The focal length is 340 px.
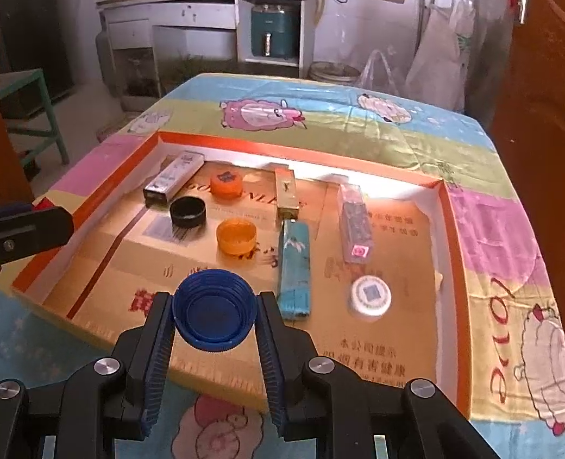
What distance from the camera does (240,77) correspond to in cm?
57.0

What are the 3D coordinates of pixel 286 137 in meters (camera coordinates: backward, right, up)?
(-0.401, 0.006, 0.111)

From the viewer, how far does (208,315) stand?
0.12 metres

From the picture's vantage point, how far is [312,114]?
0.45 m

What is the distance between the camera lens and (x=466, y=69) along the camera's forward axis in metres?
1.13

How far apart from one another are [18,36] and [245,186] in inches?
99.09

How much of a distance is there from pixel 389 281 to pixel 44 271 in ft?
0.85

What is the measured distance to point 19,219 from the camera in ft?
0.35

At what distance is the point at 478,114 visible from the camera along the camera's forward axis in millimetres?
1256

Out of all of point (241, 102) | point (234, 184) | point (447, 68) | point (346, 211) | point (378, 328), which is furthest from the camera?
point (447, 68)

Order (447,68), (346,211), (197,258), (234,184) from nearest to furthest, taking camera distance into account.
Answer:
(197,258)
(346,211)
(234,184)
(447,68)

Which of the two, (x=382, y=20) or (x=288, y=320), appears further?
(x=382, y=20)

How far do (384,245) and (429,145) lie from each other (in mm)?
228

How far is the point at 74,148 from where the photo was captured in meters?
1.58

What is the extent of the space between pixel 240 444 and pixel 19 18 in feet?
8.93

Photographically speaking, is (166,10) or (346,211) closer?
(346,211)

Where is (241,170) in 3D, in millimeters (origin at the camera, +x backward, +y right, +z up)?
(-334, -41, 59)

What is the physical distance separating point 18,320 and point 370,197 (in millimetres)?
322

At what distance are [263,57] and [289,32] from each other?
7.66 inches

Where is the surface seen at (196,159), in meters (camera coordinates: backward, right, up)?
(-0.326, -0.086, 0.070)

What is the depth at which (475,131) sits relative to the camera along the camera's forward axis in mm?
476

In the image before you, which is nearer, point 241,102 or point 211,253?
point 211,253

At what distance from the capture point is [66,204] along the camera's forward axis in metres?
0.28
